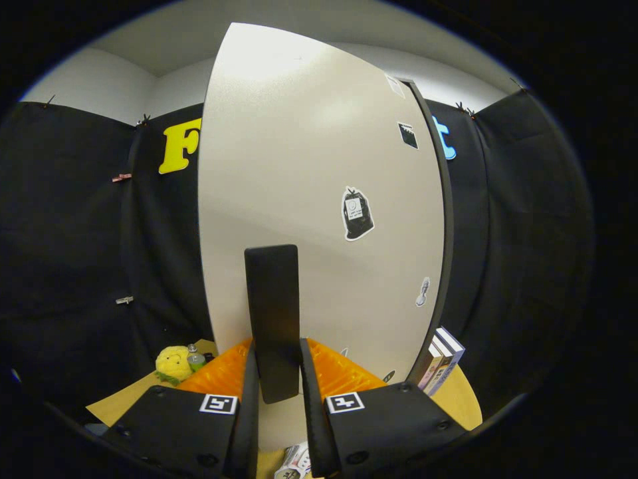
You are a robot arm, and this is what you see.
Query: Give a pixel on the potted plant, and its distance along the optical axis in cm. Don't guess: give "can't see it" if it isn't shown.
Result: can't see it
